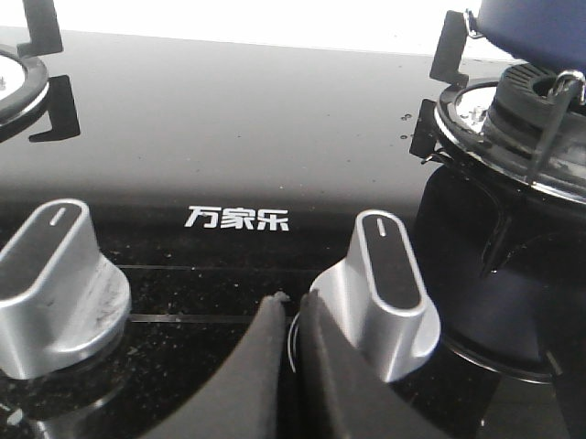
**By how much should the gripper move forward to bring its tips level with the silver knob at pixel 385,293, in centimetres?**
about 0.8 centimetres

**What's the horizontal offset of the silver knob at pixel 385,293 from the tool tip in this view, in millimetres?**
25 millimetres right

